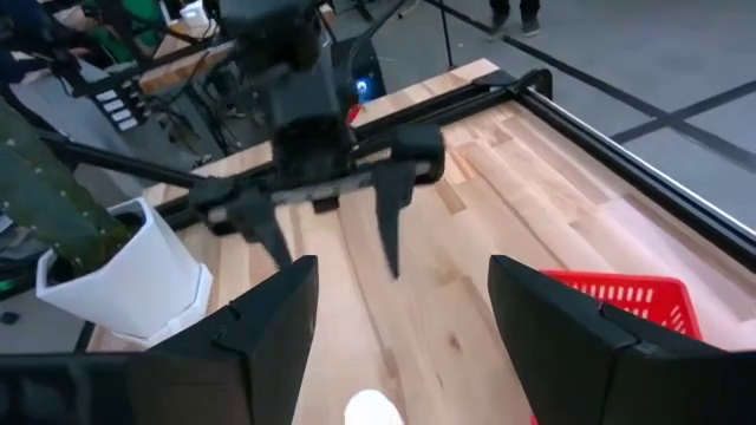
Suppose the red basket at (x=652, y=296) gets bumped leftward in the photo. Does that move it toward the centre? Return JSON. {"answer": "yes"}
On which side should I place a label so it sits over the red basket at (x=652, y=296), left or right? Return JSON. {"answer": "right"}
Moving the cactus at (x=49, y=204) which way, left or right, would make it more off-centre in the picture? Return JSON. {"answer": "left"}
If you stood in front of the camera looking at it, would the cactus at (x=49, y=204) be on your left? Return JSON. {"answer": "no"}
